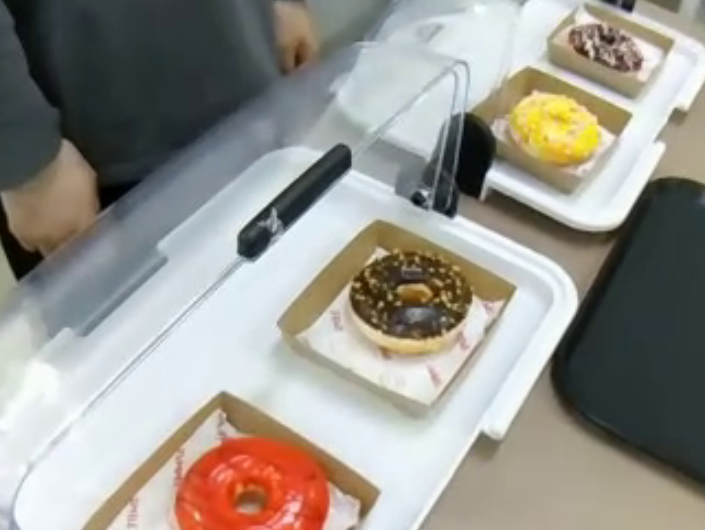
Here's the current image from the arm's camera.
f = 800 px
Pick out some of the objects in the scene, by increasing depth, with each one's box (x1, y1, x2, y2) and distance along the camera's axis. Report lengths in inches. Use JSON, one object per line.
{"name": "chocolate donut", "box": [349, 251, 472, 354], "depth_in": 22.8}
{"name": "cardboard food tray", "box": [279, 220, 516, 416], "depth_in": 23.8}
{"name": "yellow frosted donut", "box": [507, 92, 602, 167], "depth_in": 29.0}
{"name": "cardboard food tray", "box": [472, 66, 633, 194], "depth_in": 32.0}
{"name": "chocolate donut", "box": [569, 22, 644, 75], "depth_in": 33.8}
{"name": "cardboard food tray", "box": [547, 2, 674, 99], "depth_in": 33.9}

